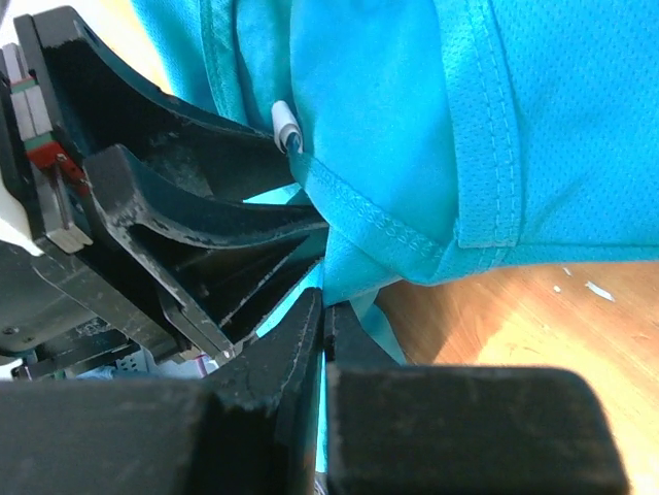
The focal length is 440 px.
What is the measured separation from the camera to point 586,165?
9.4 centimetres

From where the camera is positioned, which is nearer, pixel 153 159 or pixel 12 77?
pixel 12 77

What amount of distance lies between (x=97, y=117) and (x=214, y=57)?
69 millimetres

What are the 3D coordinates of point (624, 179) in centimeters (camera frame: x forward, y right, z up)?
(9.2, 6.3, 1.4)

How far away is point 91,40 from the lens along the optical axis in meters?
0.139

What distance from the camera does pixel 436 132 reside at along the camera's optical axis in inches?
4.30

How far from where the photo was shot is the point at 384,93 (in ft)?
0.399

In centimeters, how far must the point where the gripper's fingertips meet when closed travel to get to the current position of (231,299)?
3.8

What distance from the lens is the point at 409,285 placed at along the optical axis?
0.200 meters

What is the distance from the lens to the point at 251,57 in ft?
0.642

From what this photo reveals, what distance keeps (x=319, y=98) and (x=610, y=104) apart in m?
0.081

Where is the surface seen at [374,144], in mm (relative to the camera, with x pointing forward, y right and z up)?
(121, 12, 28)

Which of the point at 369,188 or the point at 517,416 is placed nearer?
the point at 517,416

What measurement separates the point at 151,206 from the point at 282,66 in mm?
112

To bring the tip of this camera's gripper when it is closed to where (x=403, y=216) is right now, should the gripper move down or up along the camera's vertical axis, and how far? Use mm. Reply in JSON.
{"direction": "up", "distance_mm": 25}

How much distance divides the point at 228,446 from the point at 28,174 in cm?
10.1

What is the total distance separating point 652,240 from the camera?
9.5 centimetres

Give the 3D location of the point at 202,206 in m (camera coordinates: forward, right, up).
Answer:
(0.129, -0.037, 0.012)

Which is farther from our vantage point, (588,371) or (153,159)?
(153,159)

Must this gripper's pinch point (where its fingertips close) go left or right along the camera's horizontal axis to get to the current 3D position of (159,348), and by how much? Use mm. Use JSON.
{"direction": "left", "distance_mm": 62}

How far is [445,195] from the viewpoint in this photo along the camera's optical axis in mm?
111

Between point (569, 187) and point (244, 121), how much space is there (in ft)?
0.513

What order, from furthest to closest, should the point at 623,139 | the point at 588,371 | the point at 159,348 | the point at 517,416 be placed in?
1. the point at 159,348
2. the point at 588,371
3. the point at 623,139
4. the point at 517,416

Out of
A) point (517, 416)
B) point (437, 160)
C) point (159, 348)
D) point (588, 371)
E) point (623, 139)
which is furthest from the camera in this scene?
point (159, 348)

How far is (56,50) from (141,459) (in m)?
0.143

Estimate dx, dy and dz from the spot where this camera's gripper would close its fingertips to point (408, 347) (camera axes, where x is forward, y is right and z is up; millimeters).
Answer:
(64, 39, -31)

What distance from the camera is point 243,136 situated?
0.606ft
